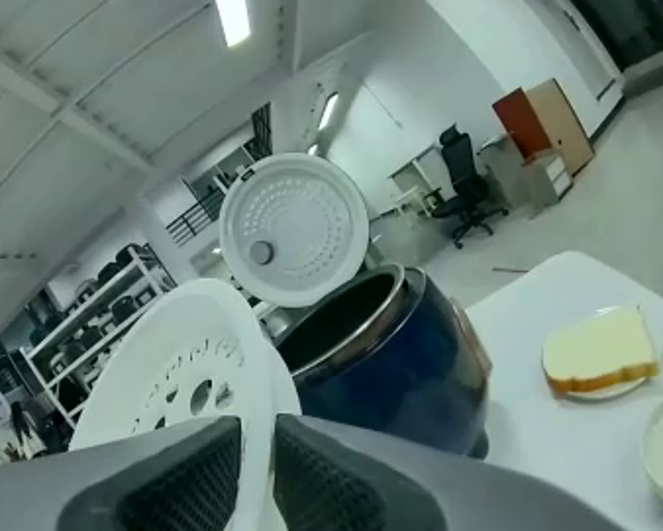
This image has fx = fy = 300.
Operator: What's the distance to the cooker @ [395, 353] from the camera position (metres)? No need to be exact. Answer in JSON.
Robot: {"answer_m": 0.26}
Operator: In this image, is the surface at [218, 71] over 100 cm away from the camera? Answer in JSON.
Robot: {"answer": true}
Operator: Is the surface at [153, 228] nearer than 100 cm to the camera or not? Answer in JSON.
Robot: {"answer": false}
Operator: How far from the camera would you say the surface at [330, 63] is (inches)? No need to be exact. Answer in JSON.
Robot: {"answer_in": 137}
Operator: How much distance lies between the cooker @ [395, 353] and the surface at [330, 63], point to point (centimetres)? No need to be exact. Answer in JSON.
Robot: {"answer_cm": 421}
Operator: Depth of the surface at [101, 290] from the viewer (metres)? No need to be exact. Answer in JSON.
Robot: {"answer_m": 2.40}
